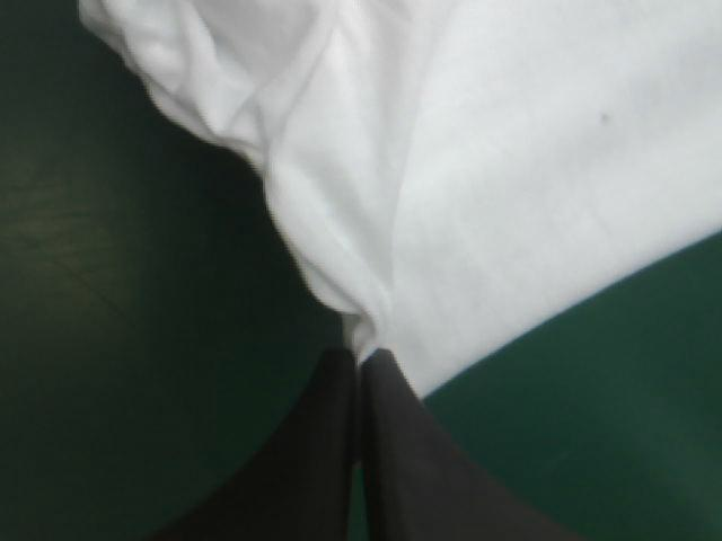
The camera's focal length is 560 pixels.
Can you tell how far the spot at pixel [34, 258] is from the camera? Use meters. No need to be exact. 0.16 m
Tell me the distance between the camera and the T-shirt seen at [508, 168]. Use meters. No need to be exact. 0.17 m
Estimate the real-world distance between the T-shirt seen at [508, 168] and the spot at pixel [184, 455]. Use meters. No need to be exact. 0.14 m
